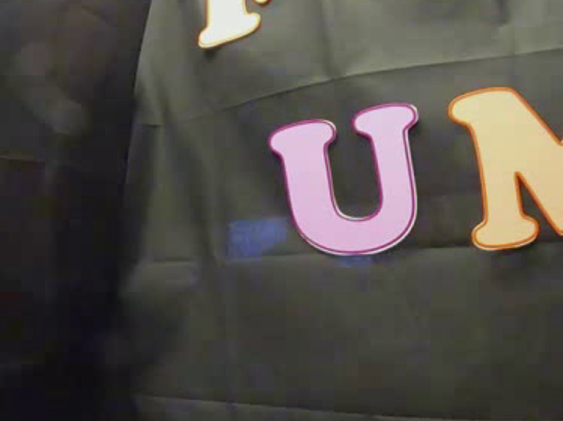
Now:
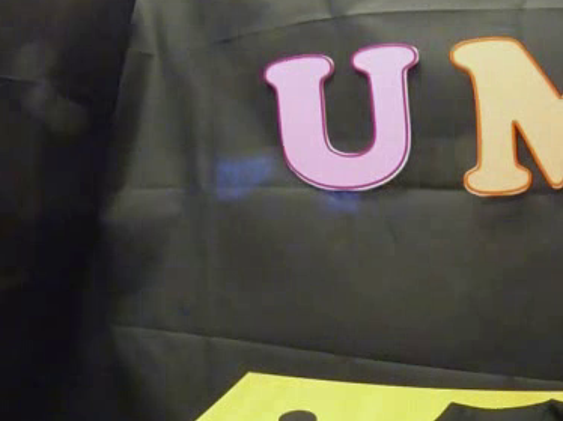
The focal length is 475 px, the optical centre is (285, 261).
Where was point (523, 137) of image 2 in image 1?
[526, 187]
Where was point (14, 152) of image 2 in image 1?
[29, 231]
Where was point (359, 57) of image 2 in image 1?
[359, 120]
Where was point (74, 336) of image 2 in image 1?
[100, 406]
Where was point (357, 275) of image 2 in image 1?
[375, 336]
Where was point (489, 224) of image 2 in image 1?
[501, 276]
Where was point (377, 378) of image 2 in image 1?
out of view
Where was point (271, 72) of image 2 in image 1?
[276, 140]
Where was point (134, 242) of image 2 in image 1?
[153, 315]
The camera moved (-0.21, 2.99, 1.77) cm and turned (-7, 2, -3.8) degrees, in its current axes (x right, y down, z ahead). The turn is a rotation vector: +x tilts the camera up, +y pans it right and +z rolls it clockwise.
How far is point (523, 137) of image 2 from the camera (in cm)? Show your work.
Same point in image 1: (526, 187)
Lens distortion: too large to triangulate
Depth ≈ 67.9 cm
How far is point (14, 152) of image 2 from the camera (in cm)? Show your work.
Same point in image 1: (29, 231)
Lens distortion: too large to triangulate
Depth ≈ 65.7 cm
